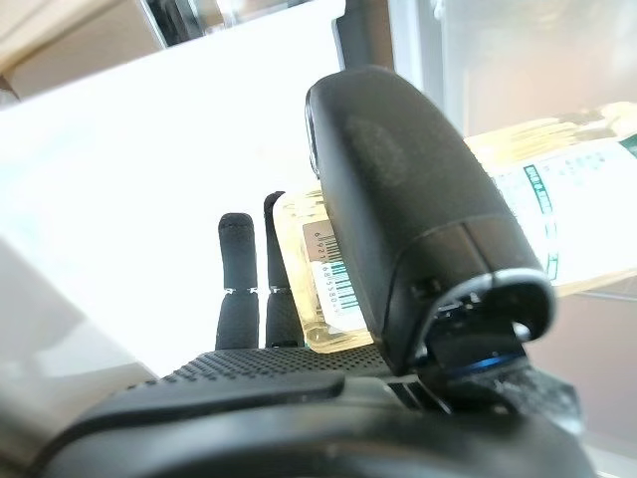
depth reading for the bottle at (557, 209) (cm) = 9.2
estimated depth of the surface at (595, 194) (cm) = 9.1
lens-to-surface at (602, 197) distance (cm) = 9.1
